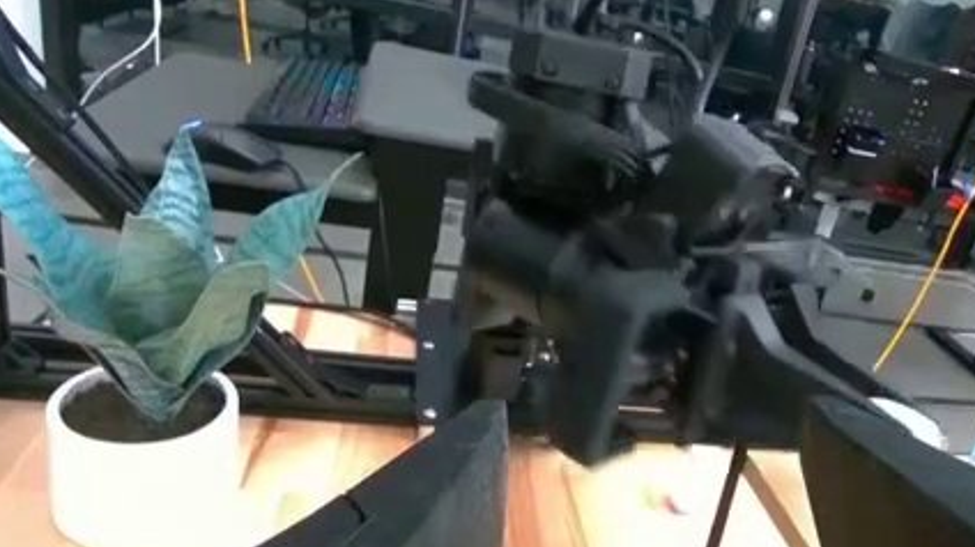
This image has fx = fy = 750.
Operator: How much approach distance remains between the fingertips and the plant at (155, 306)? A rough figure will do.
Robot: 25cm.
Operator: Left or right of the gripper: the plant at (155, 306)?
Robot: Left.
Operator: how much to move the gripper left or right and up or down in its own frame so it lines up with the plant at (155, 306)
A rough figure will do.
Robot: Left: 23cm and down: 8cm.
